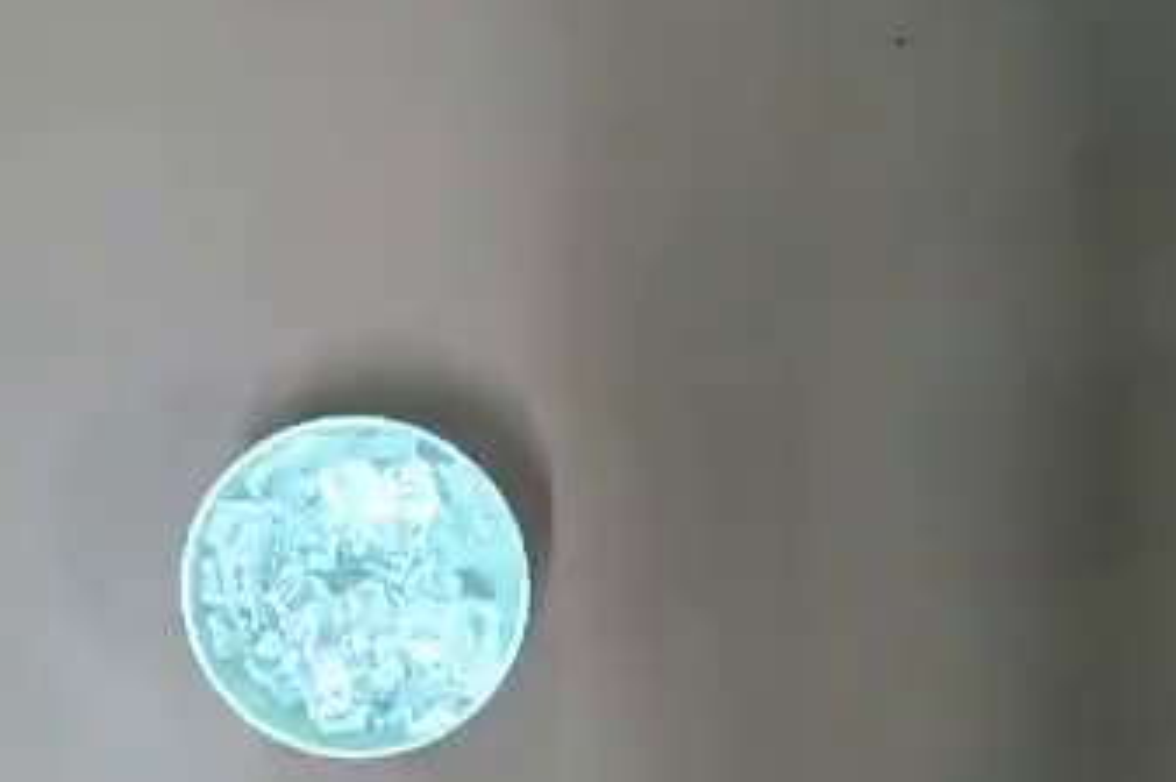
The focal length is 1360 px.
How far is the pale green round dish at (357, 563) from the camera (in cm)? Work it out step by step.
Real span ≈ 13.6 cm
Edge pixels: (232, 465), (479, 712)
Apparent span = √((479 - 232)² + (712 - 465)²) = 349 px
Distance from the camera = focal length × real span / apparent span = 1360 × 13.6 / 349 = 53.0 cm
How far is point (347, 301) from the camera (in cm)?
56.3
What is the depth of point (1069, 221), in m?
0.56
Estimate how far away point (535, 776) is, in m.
0.59
